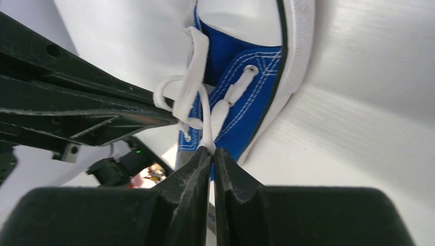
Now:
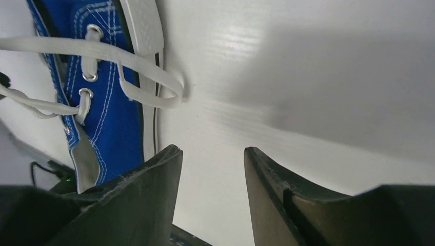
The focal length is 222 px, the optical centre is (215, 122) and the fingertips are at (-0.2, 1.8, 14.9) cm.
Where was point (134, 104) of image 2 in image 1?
[252, 128]
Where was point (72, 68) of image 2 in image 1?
[216, 94]
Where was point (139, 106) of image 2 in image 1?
[254, 130]
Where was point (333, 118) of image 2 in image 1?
out of view
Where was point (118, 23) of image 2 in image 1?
[275, 68]
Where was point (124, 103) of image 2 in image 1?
[244, 127]
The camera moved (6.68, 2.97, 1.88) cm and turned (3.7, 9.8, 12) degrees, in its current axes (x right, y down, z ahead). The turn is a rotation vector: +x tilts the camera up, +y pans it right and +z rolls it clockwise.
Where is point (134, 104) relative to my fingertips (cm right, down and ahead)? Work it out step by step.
In image 1: (252, 128)
Lens distortion: small
Without the rotation = (252, 128) rotated by (-3.7, -9.8, -12) degrees = (216, 138)
Parallax in x = 216 - 134 = 82 px
Pixels from centre = 216 - 215 = 1 px
Depth = (focal length · move right - pixels from centre · move ahead) / parallax = (222 · 6.68 - 1 · 1.88) / 82 = (1482.96 - 1.88) / 82 = 1481.08 / 82 = 18.1 cm
Right of the camera = (x - centre x) · depth / focal length = (134 - 215) · 18.1 / 222 = -6.6 cm
Down from the camera = (y - centre y) · depth / focal length = (104 - 122) · 18.1 / 222 = -1.5 cm
Offset = (right, down, depth) - fingertips = (-6.6, -1.5, 18.1) - (-0.2, 1.8, 14.9) = (-6.4, -3.3, 3.2) cm
Would the fingertips close on that exact spot? no
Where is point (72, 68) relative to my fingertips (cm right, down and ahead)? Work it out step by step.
In image 1: (216, 94)
Lens distortion: small
Without the rotation = (216, 94) rotated by (-3.7, -9.8, -12) degrees = (174, 112)
Parallax in x = 174 - 72 = 102 px
Pixels from centre = 174 - 215 = -41 px
Depth = (focal length · move right - pixels from centre · move ahead) / parallax = (222 · 6.68 - (-41) · 1.88) / 102 = (1482.96 - (-77.08)) / 102 = 1560.04 / 102 = 15.3 cm
Right of the camera ≈ -10.0 cm
Down from the camera ≈ -3.8 cm
Offset = (right, down, depth) - fingertips = (-10.0, -3.8, 15.3) - (-0.2, 1.8, 14.9) = (-9.8, -5.6, 0.4) cm
Would the fingertips close on that exact spot? no
